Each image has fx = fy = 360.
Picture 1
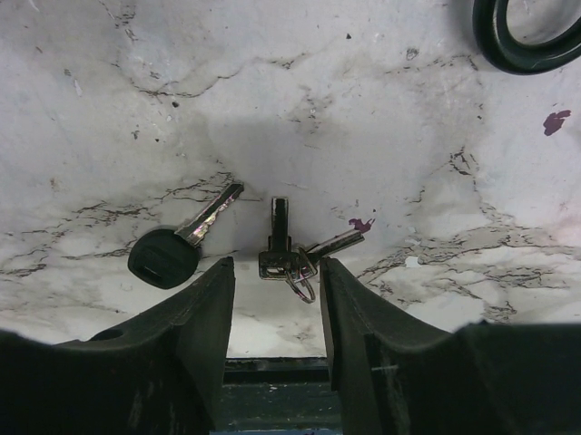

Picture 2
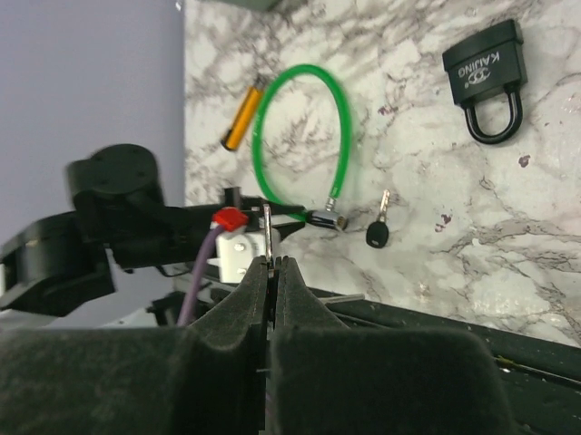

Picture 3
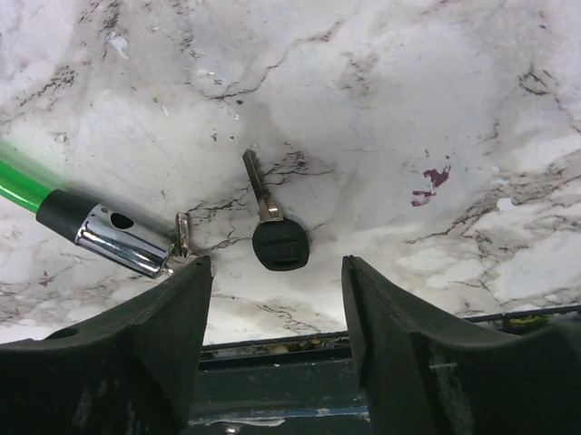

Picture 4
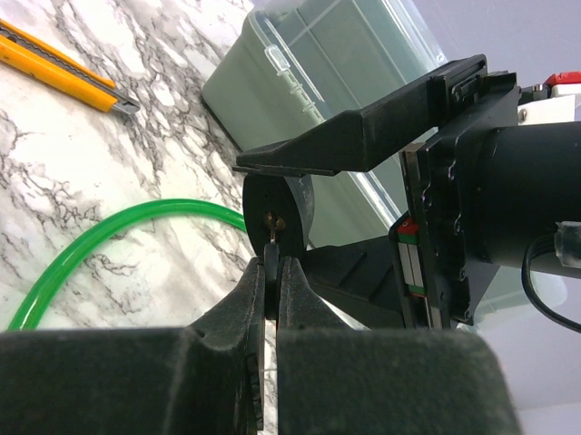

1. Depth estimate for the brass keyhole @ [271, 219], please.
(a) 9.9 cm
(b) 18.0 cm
b
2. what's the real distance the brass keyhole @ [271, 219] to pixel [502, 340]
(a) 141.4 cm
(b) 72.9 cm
b
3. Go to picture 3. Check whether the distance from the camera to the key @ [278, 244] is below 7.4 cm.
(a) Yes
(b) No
b
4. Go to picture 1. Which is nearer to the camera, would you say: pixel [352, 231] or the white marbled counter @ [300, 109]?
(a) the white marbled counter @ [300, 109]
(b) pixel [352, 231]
a
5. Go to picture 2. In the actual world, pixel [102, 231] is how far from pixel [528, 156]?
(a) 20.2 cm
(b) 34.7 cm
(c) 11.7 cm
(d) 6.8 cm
b
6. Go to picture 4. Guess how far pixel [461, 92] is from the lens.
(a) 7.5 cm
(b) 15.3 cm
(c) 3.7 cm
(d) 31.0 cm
b
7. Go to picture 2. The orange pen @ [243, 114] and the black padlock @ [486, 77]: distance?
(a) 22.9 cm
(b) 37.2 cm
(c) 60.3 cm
b
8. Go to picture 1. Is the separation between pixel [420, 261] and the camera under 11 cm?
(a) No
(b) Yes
a
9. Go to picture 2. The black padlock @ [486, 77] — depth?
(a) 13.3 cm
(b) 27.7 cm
b
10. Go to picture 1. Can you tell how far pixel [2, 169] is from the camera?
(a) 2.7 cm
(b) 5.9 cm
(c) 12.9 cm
c
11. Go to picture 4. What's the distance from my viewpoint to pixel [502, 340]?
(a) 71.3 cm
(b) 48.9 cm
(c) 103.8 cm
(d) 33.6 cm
a
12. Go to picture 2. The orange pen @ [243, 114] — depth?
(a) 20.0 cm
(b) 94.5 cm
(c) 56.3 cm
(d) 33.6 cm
c
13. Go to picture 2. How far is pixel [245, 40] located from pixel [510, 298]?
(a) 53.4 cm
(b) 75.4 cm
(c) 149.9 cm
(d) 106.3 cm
a
